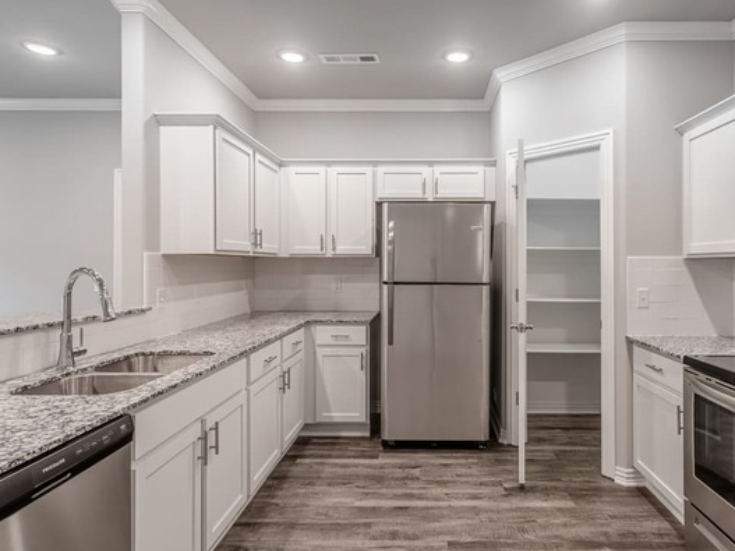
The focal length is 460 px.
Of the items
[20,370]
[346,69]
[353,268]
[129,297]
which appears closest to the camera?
[20,370]

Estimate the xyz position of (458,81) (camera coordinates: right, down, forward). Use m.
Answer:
(0.74, -1.57, 3.70)

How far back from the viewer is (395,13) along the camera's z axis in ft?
8.91

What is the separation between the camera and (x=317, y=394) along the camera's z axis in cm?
359

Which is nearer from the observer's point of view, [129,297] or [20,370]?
[20,370]

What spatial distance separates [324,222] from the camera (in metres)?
3.97

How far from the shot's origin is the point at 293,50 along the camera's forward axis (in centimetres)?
323

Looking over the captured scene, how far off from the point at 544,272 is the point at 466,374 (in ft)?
4.71

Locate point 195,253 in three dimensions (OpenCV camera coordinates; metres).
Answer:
(-1.00, -0.13, 2.74)

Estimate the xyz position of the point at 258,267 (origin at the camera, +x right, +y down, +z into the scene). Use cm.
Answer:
(-100, -8, 433)

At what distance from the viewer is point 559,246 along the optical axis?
163 inches

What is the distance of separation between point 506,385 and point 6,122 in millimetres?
4918

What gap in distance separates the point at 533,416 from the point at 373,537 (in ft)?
7.59

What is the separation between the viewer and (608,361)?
2.84 metres

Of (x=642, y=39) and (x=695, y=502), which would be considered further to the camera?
(x=642, y=39)

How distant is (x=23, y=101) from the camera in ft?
14.0

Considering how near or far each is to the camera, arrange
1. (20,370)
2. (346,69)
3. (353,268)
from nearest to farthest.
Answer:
(20,370), (346,69), (353,268)

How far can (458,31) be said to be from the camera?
2.91m

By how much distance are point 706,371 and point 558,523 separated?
42.9 inches

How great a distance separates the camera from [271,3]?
265 cm

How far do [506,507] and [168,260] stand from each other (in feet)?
7.96

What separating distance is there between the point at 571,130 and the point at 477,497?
7.93 feet

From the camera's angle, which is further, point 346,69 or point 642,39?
point 346,69
